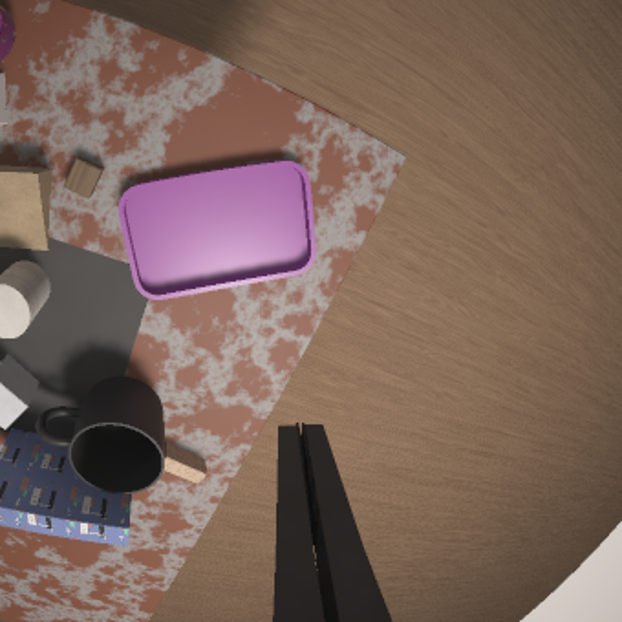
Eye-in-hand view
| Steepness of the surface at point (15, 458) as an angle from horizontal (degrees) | 90 |
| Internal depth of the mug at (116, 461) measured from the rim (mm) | 78 |
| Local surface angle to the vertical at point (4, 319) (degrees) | 90 |
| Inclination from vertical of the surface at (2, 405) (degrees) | 90 |
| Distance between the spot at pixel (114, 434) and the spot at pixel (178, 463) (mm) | 78 |
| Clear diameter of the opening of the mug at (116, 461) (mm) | 87 |
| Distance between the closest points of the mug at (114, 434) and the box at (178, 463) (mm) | 18 |
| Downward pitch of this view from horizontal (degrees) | 61 |
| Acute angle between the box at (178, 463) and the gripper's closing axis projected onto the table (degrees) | 38 |
